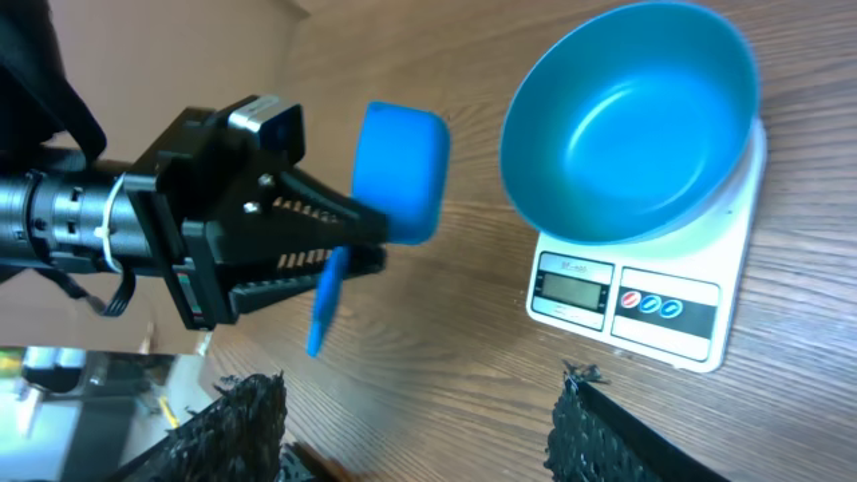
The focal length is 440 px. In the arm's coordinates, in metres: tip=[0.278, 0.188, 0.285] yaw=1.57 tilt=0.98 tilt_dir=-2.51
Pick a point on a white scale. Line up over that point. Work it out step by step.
White scale: pixel (640, 295)
Going straight down, the gripper lands at: (700, 383)
Error right in the image ≈ -0.027 m
Error up in the image ≈ 0.064 m
Image right, in the arm's axes = (cos(yaw), sin(yaw)) = (cos(1.57), sin(1.57)) = (0.001, 1.000)
Image up, in the arm's axes = (-sin(yaw), cos(yaw)) = (-1.000, 0.001)
Move = error right × image right + error up × image up = -0.027 × (0.001, 1.000) + 0.064 × (-1.000, 0.001) = (-0.064, -0.027) m
Target = tip + move = (0.278, 0.188) + (-0.064, -0.027) = (0.214, 0.161) m
Distance to move = √((-0.064)² + (-0.027)²) = 0.069 m
Lined up already (within 0.02 m)? 0.069 ≥ 0.02, so no
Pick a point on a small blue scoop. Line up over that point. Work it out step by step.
Small blue scoop: pixel (403, 147)
Going straight down, the gripper lands at: (700, 383)
Error right in the image ≈ -0.078 m
Error up in the image ≈ 0.120 m
Image right, in the arm's axes = (cos(yaw), sin(yaw)) = (cos(1.57), sin(1.57)) = (0.001, 1.000)
Image up, in the arm's axes = (-sin(yaw), cos(yaw)) = (-1.000, 0.001)
Move = error right × image right + error up × image up = -0.078 × (0.001, 1.000) + 0.120 × (-1.000, 0.001) = (-0.120, -0.078) m
Target = tip + move = (0.278, 0.188) + (-0.120, -0.078) = (0.158, 0.110) m
Distance to move = √((-0.120)² + (-0.078)²) = 0.143 m
Lined up already (within 0.02 m)? 0.143 ≥ 0.02, so no
